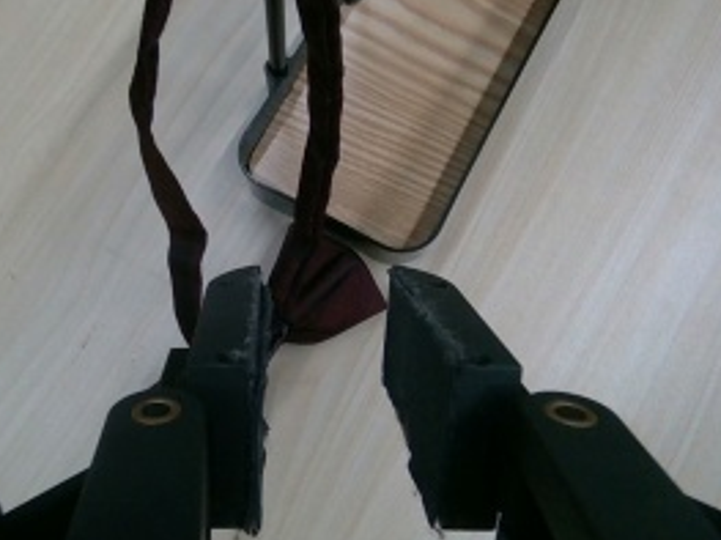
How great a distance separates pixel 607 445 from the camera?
2.74 inches

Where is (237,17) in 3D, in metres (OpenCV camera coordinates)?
(-0.068, -0.138, 0.318)

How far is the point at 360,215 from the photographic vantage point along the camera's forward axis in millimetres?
288

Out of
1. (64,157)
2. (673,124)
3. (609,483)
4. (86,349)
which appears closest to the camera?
(609,483)

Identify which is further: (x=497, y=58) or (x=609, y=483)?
(x=497, y=58)

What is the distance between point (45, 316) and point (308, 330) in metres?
0.133

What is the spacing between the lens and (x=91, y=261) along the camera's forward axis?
0.284 m

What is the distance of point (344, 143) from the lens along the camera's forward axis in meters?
0.295

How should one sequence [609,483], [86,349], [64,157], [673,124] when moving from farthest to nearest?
[673,124]
[64,157]
[86,349]
[609,483]

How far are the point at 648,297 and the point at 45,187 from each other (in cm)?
30.2

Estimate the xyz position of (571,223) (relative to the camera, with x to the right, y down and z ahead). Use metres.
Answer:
(0.100, -0.022, 0.304)

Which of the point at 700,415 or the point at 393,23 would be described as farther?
the point at 393,23

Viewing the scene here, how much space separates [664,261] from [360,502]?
18.2cm

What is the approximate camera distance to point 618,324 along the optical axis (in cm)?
29.5

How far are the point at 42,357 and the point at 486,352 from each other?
0.855ft

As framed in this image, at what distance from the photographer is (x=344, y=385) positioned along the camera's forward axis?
0.919 ft

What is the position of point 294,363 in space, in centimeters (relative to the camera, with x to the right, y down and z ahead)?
(-3.2, 4.4, 28.1)

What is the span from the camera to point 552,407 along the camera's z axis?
0.250ft

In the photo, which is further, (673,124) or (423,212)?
(673,124)

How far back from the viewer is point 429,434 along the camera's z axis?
0.085 metres

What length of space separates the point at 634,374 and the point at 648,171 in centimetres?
9.9

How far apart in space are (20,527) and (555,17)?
1.124ft

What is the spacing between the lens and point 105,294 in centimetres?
28.1
